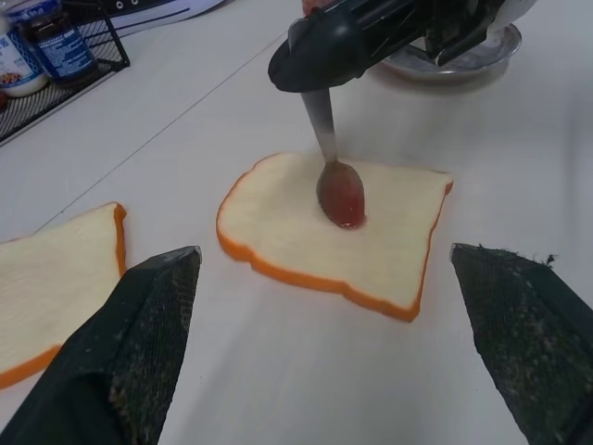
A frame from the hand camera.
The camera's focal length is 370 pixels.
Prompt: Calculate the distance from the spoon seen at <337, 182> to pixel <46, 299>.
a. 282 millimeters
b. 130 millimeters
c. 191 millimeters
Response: c. 191 millimeters

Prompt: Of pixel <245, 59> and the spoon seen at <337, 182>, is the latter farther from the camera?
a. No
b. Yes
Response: a. No

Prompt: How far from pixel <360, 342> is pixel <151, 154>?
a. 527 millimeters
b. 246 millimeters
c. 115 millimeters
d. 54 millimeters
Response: b. 246 millimeters

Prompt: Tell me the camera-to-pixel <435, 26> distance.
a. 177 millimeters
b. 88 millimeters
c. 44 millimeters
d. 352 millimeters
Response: a. 177 millimeters

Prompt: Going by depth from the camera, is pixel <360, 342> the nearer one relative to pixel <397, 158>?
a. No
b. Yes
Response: b. Yes

